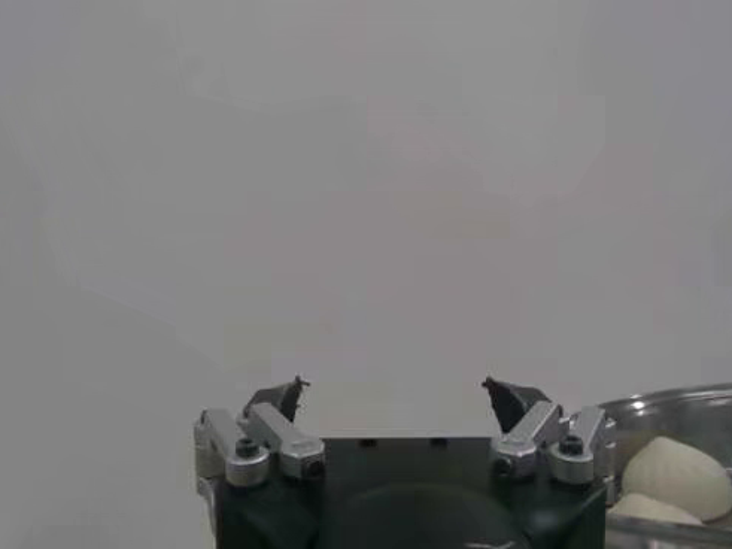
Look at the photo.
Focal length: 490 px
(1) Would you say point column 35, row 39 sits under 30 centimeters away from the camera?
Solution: No.
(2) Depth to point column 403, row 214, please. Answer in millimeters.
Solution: 620 millimeters.
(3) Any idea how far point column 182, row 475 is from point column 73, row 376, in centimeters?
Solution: 17.3 centimeters.
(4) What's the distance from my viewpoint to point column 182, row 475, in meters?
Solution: 0.581 meters.
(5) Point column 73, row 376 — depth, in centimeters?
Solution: 57.3 centimeters.
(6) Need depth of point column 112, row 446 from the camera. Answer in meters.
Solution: 0.575 meters.
